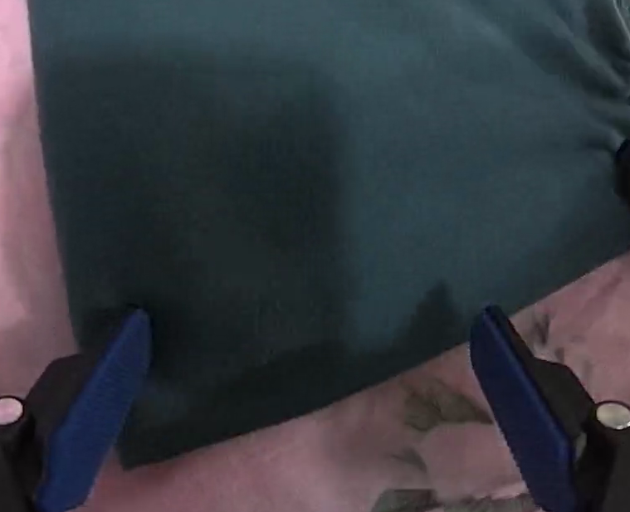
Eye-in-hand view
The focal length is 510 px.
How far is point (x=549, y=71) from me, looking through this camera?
17.2 centimeters
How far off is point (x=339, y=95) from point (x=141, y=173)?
5.9 centimeters
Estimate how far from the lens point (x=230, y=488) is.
12.3 centimeters
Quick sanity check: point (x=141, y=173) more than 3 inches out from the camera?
Yep
